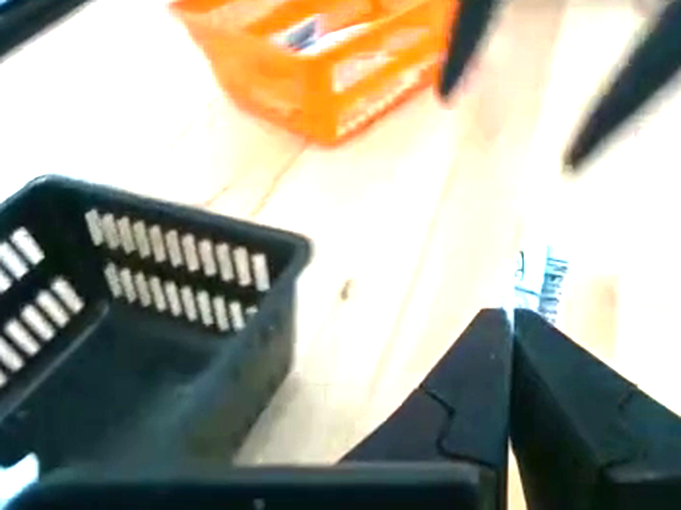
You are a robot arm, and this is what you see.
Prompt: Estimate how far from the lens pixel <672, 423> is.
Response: ~0.06 m

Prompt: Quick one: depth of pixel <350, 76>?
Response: ~0.31 m

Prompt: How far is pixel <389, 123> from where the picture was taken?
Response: ~0.34 m

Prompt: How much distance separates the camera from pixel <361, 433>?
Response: ~0.21 m

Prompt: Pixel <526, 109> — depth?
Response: ~0.33 m

